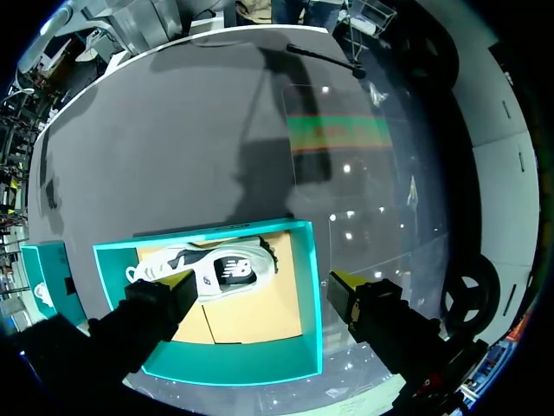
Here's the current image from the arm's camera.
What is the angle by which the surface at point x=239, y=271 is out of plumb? 83 deg
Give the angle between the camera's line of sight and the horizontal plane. 83 deg
